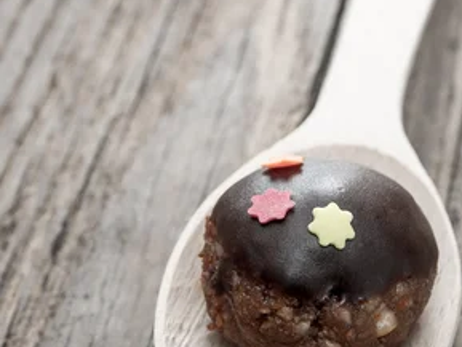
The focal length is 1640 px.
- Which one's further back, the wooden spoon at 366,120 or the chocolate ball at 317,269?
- The wooden spoon.
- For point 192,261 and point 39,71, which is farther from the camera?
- Point 39,71.
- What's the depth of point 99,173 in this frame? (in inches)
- Around 12.6 in.
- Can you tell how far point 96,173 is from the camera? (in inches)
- Around 12.6 in.
